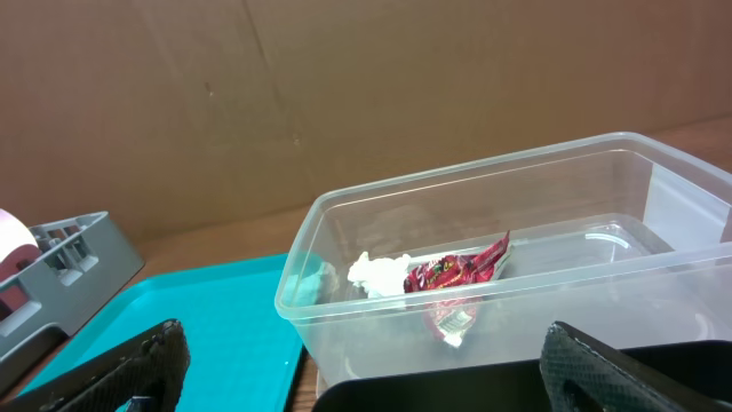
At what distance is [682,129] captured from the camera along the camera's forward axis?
0.549 meters

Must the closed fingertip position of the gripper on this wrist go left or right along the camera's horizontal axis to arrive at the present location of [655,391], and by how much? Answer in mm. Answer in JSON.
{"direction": "right", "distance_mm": 48}

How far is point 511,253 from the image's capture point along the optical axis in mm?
396

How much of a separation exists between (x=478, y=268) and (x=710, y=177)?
182 millimetres

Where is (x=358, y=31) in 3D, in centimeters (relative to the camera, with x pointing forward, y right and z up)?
(52.6, -0.6, 24.6)

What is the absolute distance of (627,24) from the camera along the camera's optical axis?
505mm

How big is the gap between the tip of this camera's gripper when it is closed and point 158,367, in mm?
47

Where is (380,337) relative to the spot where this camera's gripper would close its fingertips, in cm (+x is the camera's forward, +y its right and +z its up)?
(16.1, 1.2, -5.7)

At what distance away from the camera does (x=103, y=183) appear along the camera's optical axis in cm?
66.9

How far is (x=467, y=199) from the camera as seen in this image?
397mm

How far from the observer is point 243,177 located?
0.644 meters

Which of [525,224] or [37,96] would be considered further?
[37,96]

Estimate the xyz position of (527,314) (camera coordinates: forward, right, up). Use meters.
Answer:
(0.238, 0.106, -0.071)

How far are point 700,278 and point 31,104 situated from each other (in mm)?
868

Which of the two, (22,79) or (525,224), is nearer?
(525,224)

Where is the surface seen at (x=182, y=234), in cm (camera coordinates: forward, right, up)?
(69.7, -34.0, -5.6)

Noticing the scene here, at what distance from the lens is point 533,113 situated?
569 mm

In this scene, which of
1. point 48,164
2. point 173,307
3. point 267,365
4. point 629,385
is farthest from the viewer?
point 48,164

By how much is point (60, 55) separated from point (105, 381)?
702 millimetres

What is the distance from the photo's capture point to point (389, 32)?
52.5cm

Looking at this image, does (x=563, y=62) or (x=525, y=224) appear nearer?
(x=525, y=224)

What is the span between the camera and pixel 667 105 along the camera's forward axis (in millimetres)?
556

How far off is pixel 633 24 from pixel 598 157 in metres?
0.288

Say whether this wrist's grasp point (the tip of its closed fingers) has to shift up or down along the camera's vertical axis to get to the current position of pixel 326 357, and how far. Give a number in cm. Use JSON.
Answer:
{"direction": "down", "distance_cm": 7.8}

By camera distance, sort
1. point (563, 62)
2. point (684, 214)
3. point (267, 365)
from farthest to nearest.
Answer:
1. point (563, 62)
2. point (267, 365)
3. point (684, 214)

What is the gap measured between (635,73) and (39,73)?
0.910m

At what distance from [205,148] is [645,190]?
60.2cm
